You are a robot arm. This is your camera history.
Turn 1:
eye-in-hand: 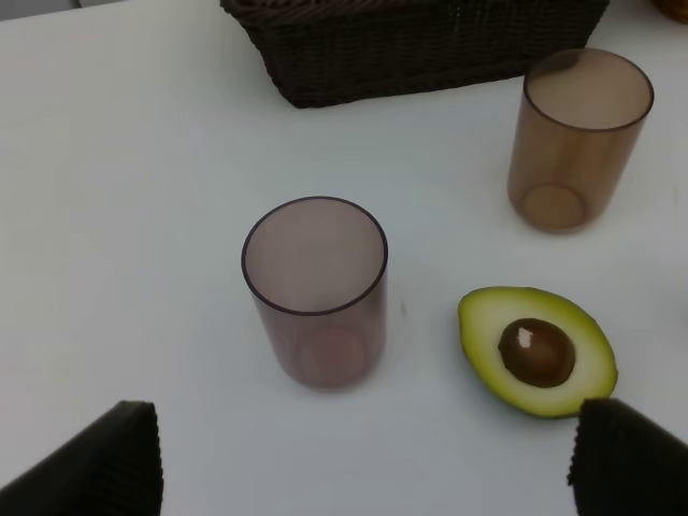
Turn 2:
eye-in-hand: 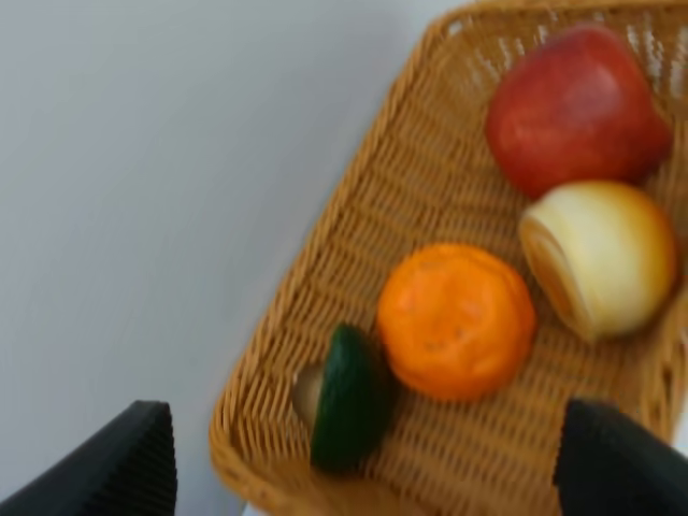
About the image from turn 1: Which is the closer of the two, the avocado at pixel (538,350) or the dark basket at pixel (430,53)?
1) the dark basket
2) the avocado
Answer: 2)
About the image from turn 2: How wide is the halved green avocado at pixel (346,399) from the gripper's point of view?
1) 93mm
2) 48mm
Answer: 2)
